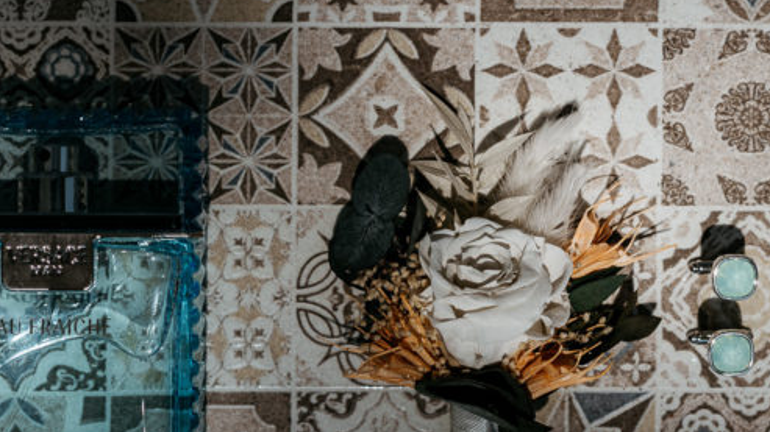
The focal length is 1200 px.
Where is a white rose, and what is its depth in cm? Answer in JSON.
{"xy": [492, 289], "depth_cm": 33.8}
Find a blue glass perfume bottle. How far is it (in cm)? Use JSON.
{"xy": [52, 337], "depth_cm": 37.7}
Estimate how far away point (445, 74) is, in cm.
38.5
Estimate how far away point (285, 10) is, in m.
0.385
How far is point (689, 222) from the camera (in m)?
0.386
